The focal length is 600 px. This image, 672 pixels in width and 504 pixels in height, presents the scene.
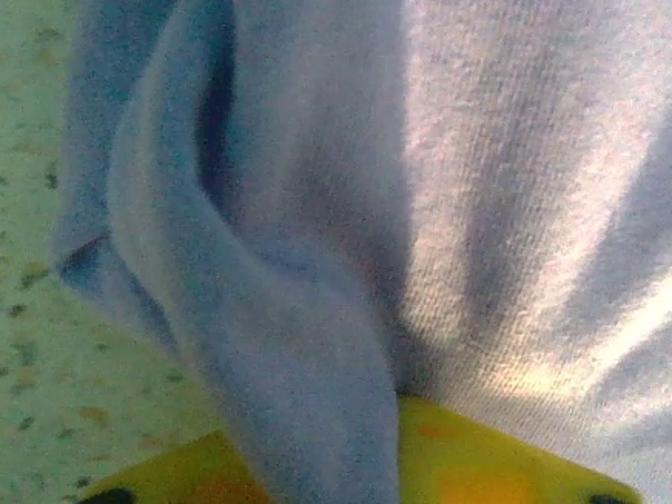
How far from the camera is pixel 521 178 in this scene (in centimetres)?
7.9

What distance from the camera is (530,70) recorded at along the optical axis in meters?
0.075

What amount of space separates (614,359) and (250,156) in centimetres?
6.1

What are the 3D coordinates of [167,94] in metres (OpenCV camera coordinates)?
(-0.019, -0.017, 0.066)

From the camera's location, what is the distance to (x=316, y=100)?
7.2 cm

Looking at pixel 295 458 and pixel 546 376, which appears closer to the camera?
pixel 295 458

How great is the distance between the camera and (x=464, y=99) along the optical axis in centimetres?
7.6

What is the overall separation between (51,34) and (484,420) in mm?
79

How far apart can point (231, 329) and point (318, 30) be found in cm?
3.6

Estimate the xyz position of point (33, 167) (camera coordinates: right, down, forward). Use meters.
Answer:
(-0.036, -0.010, 0.071)

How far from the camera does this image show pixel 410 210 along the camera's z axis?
8.0cm

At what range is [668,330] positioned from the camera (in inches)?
3.49

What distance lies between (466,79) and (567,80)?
0.045ft

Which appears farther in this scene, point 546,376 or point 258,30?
point 546,376

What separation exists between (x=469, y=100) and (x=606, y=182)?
0.023m

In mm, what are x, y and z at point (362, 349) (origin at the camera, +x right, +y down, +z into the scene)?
(3, 12, 76)

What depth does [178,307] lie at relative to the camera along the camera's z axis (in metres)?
0.067

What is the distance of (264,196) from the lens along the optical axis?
0.074 meters

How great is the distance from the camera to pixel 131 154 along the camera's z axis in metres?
0.068
